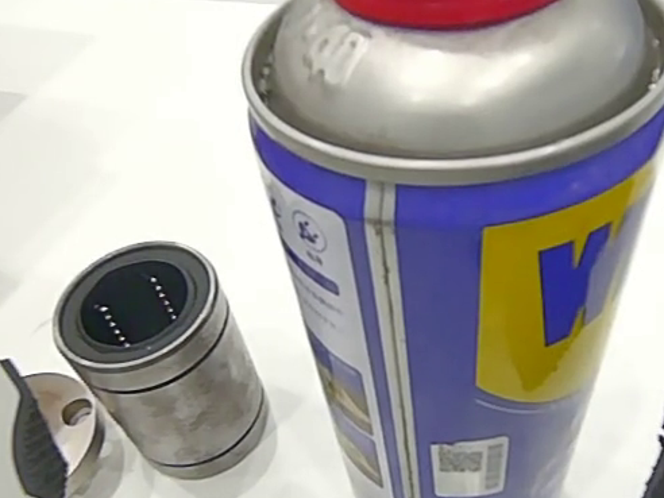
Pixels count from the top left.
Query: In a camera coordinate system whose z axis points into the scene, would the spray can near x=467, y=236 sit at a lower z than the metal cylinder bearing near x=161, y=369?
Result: Yes
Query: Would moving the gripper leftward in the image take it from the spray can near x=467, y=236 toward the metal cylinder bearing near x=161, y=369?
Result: Yes
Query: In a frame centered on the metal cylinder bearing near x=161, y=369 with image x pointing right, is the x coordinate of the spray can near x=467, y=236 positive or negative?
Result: Positive
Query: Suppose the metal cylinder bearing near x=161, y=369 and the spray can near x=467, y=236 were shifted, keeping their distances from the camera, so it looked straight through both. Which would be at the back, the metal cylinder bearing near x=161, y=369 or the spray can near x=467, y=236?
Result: The metal cylinder bearing
